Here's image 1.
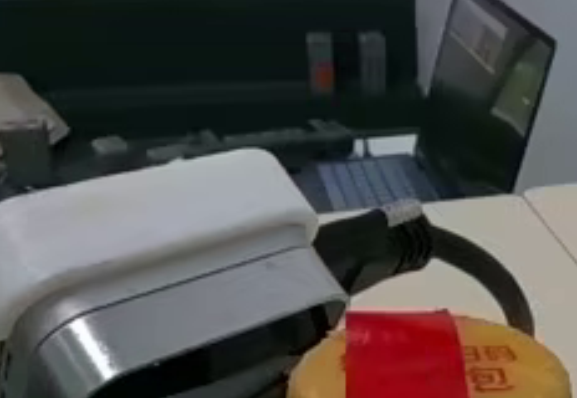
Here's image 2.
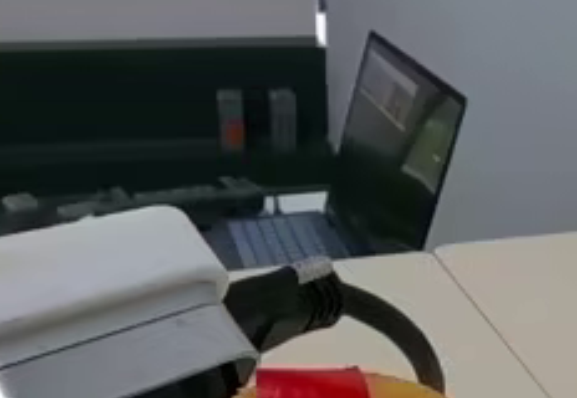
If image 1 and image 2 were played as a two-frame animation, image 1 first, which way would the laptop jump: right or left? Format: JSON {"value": "left"}
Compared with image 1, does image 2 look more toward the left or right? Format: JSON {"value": "right"}
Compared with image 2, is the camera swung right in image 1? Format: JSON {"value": "no"}
